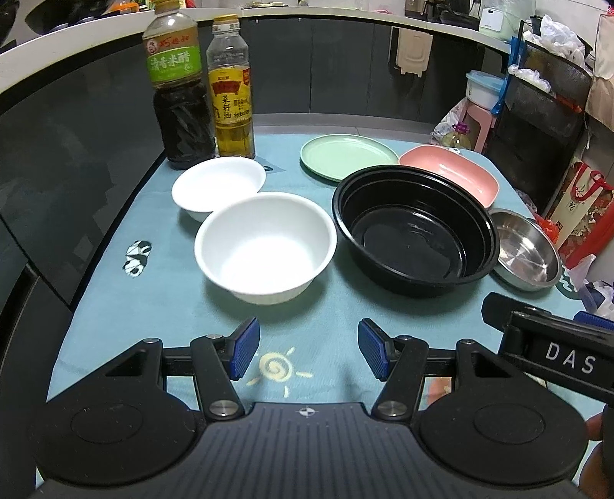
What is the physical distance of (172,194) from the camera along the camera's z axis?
276mm

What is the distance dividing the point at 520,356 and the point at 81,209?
529mm

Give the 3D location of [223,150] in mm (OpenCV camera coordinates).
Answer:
(-118, -152, 377)

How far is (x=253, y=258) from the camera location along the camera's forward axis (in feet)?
0.873

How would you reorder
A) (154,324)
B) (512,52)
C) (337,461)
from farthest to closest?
1. (512,52)
2. (154,324)
3. (337,461)

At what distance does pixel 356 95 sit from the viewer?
148.0 centimetres

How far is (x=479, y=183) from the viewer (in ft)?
1.174

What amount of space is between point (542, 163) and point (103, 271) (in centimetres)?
127.0

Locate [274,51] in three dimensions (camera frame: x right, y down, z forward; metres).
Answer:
(-0.175, -1.129, 1.281)

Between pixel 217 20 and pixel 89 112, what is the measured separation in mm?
263

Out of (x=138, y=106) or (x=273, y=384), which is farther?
(x=138, y=106)

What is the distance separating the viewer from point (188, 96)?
31.5 cm

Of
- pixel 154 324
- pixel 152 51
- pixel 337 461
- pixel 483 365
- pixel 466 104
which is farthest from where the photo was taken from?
pixel 466 104

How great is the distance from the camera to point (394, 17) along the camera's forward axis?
106.9cm

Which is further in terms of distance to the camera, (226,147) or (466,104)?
(466,104)

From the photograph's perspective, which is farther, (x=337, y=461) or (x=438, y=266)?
(x=438, y=266)

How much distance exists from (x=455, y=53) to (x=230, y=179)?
5.499ft

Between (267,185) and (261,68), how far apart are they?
140.8 cm

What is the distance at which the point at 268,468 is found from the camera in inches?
1.67

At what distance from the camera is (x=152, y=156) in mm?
574

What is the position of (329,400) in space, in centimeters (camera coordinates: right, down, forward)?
(1.6, 10.1, 18.6)

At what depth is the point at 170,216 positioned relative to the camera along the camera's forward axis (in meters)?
0.316

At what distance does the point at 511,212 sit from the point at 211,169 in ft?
1.254
